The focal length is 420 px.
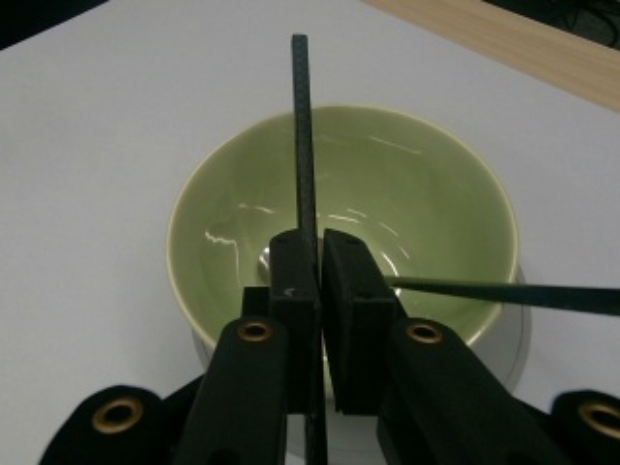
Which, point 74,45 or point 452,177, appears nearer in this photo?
point 452,177

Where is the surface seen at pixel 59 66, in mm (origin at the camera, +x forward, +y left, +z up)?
(334, 211, 140)

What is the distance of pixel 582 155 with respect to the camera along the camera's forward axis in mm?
258

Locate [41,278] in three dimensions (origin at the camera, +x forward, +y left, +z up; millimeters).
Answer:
(221, 149, -25)

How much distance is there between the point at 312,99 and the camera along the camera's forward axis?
29.5cm

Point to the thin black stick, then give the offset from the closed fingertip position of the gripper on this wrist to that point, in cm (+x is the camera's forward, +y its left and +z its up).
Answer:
(303,146), offset (0.7, 0.0, 3.1)

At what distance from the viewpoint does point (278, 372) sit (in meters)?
0.06

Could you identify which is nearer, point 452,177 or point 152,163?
point 452,177

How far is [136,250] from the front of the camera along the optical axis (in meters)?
0.23

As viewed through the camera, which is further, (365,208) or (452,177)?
(365,208)

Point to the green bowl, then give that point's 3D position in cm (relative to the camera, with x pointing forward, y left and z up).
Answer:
(442, 183), at (18.0, -5.4, 2.0)

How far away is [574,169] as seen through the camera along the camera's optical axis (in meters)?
0.25

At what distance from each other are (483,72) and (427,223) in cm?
16.9

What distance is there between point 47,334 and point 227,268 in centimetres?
10.4

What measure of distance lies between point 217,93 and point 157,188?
93 mm

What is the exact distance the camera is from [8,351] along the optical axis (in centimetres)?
19.8

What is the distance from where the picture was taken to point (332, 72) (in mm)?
311

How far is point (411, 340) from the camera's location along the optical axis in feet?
0.23

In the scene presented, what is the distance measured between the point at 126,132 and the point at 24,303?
0.435 ft
